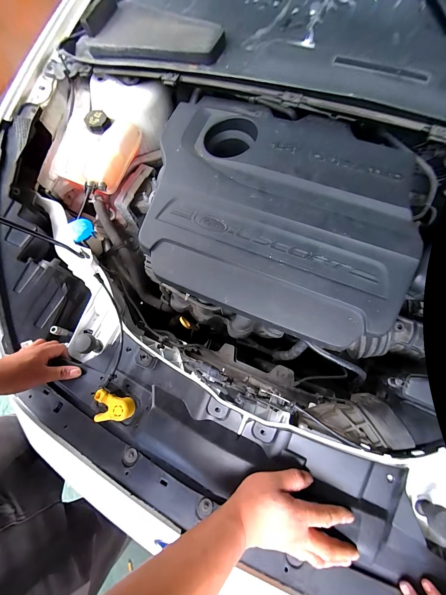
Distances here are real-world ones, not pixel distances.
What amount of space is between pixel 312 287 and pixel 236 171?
0.876 ft

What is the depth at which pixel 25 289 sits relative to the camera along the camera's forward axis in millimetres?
526

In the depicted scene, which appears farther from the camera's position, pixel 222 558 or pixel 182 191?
pixel 182 191

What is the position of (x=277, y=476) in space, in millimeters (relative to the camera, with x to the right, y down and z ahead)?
(81, 264, 351)

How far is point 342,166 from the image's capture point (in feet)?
1.420

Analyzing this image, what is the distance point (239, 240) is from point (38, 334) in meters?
0.485

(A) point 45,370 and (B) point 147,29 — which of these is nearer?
(A) point 45,370

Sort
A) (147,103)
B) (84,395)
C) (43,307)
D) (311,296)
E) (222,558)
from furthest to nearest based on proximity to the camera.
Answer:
(147,103) > (43,307) > (84,395) > (311,296) > (222,558)

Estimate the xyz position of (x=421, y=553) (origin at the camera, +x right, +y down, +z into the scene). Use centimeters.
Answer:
(29.4, 37.9, 35.3)

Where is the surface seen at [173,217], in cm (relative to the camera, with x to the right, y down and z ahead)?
(-9.6, -15.6, 46.4)

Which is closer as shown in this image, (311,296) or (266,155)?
(311,296)

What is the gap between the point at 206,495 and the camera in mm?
382

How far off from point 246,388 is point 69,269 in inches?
19.53

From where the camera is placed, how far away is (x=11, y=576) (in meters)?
0.349

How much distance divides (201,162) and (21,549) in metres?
0.731

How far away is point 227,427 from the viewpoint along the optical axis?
1.330ft

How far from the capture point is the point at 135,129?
2.056 feet

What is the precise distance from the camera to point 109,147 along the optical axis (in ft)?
1.918

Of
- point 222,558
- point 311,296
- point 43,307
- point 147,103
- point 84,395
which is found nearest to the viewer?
point 222,558

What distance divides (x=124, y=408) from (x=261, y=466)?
24.4 cm

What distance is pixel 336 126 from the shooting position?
505mm

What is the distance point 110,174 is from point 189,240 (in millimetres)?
319

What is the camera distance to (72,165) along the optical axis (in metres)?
0.608
